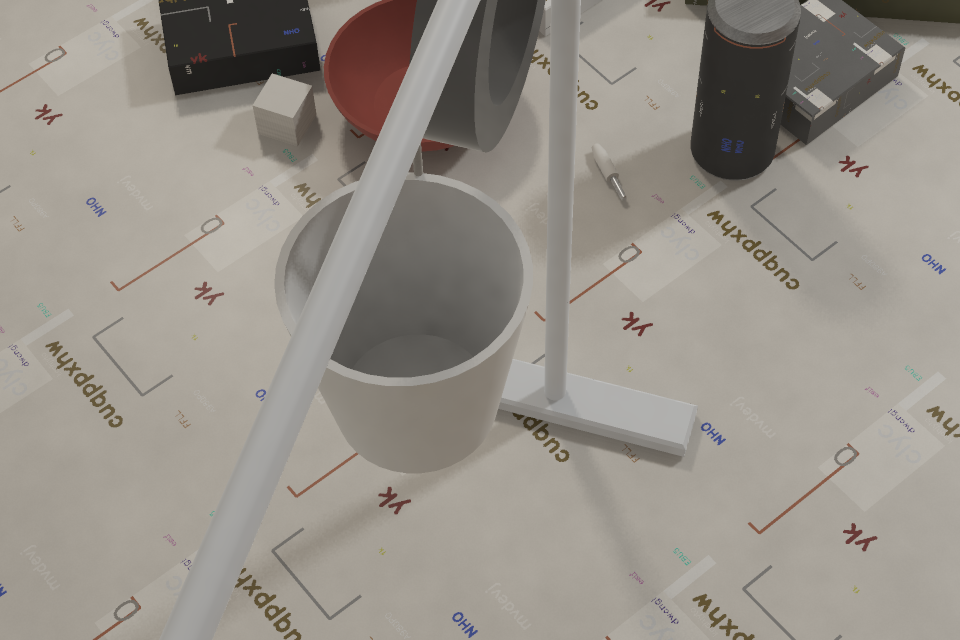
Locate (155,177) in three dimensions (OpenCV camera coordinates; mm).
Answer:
(-204, -90, 1132)

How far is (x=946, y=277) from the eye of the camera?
1.078 metres

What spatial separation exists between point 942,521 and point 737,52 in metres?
0.285

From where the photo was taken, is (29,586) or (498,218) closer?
(498,218)

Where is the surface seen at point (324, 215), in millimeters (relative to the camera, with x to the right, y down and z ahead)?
(-49, -33, 572)

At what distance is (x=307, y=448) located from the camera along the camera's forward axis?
1023mm

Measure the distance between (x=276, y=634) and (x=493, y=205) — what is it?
0.457 metres

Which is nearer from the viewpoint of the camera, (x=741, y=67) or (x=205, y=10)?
(x=741, y=67)

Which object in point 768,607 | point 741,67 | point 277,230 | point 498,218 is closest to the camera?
point 498,218

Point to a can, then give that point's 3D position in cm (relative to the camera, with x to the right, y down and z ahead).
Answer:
(743, 85), at (15.2, -13.6, 104.1)

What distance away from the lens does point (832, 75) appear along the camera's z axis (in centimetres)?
112.8

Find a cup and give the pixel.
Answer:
[418,321]

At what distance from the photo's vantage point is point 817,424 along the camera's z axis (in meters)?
1.025

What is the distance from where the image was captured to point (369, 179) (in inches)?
20.76

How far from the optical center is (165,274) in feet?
3.579

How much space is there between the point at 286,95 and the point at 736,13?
0.291m

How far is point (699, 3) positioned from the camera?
3.933ft

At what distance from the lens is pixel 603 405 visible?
1.021 meters

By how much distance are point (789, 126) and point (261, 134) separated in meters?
0.335
